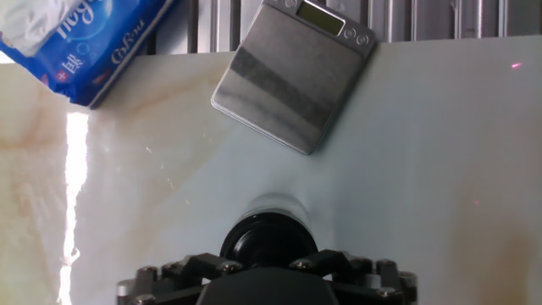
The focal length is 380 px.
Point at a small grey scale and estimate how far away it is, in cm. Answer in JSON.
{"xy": [300, 59], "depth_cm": 33.8}
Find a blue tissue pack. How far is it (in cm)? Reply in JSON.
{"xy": [78, 63], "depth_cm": 31.7}
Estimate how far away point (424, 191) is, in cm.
34.5
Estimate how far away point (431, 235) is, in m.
0.344
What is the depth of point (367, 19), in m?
0.351
